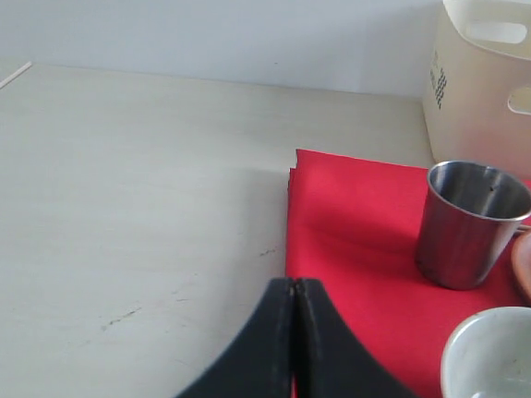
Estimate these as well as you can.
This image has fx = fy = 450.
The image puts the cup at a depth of 316 millimeters.
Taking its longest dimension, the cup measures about 99 millimeters.
